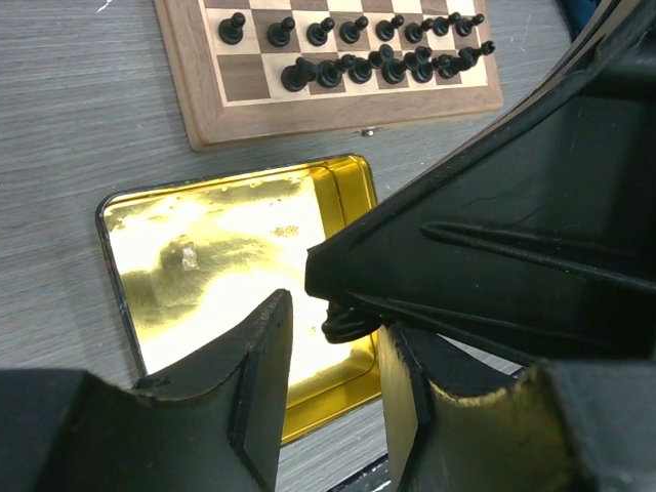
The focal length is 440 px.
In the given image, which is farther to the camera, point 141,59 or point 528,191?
point 141,59

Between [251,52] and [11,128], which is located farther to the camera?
[251,52]

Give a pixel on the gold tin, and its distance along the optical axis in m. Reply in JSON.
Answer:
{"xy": [213, 241], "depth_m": 0.302}

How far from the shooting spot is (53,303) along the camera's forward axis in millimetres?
260

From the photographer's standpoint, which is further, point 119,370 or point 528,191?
point 119,370

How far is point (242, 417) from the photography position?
2.83 inches

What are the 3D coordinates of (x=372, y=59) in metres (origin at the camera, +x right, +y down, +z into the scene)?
(0.033, -0.135, 0.321)

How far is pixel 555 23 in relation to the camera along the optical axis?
0.491 metres

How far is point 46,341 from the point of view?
0.258 metres

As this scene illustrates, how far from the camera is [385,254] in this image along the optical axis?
0.108 metres

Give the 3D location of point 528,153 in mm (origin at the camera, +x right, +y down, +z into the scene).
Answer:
(42, -19, 91)

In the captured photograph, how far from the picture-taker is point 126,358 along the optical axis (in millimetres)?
278

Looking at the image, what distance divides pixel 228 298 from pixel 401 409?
0.237 meters

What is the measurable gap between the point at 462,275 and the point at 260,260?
0.229 metres

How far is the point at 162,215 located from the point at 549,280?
24.8cm

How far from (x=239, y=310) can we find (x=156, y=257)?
65 millimetres

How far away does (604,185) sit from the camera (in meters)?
0.088

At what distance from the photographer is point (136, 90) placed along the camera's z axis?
0.936 ft
